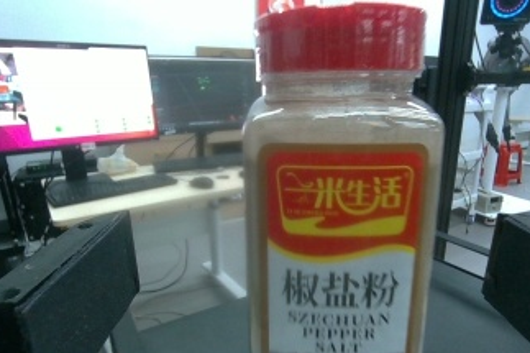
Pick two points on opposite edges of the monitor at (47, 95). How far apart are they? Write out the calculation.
Actual size ≈ 36.3 cm
Endpoints: (45, 150), (50, 42)
Apparent size = sqrt((50 - 45)^2 + (150 - 42)^2) = 108 px
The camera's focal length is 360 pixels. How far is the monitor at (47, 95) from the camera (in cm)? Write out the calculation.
Depth = focal length * actual size / apparent size = 360 * 36.3 / 108 = 121.0 cm
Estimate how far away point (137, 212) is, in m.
1.09
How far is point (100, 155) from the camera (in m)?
1.52
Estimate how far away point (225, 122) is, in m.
1.59
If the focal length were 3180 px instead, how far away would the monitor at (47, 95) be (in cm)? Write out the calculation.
Depth = focal length * actual size / apparent size = 3180 * 36.3 / 108 = 1068.8 cm
